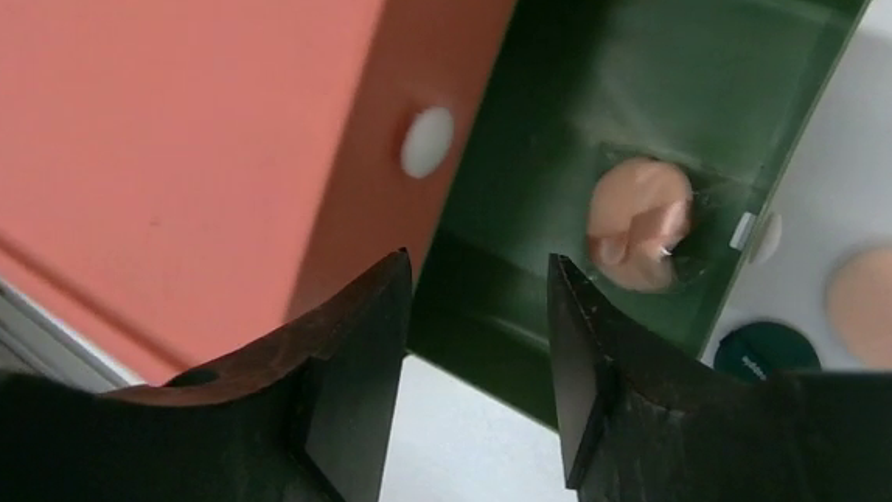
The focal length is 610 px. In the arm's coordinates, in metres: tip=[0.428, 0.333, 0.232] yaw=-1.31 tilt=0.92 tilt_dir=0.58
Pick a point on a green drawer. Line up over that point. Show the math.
Green drawer: at (675, 38)
Where the gripper would land: (593, 233)
Offset right in the picture ≈ 0.032 m
Offset up in the picture ≈ 0.081 m
Picture right, in the arm's axes = (cos(yaw), sin(yaw)) = (cos(-1.31), sin(-1.31)) = (0.258, -0.966)
Picture up, in the arm's axes = (-sin(yaw), cos(yaw)) = (0.966, 0.258)
Move = offset right · picture right + offset up · picture up = 0.032 · (0.258, -0.966) + 0.081 · (0.966, 0.258) = (0.087, -0.010) m
New position = tip + move = (0.428, 0.333) + (0.087, -0.010) = (0.515, 0.323) m
Length of the move = √(0.087² + (-0.010)²) = 0.088 m
Lined up already (within 0.02 m)? 0.088 ≥ 0.02, so no
